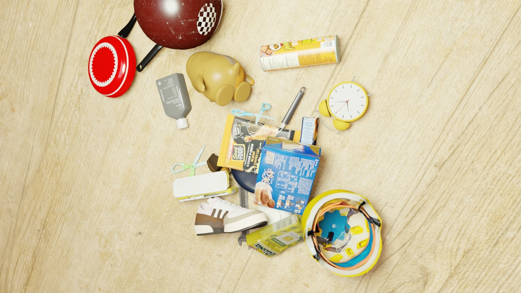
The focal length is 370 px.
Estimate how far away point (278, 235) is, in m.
1.090
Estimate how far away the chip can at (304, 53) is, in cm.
104.6
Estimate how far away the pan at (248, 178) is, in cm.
111.4
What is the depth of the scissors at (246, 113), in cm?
109.0
